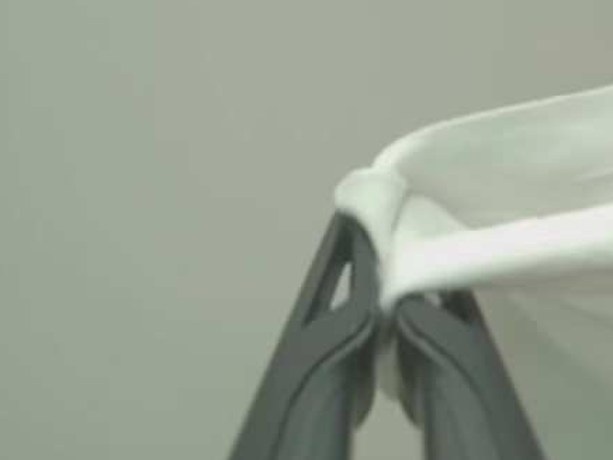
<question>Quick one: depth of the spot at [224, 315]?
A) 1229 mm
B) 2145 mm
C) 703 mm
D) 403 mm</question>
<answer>D) 403 mm</answer>
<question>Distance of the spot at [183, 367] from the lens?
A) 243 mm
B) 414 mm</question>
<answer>B) 414 mm</answer>
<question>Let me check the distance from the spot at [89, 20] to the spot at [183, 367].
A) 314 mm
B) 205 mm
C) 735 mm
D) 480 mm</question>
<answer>B) 205 mm</answer>
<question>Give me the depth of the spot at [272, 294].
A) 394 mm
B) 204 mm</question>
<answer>A) 394 mm</answer>
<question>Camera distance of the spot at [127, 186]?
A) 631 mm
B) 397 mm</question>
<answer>B) 397 mm</answer>
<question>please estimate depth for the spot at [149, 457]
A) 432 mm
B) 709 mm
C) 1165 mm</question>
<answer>A) 432 mm</answer>
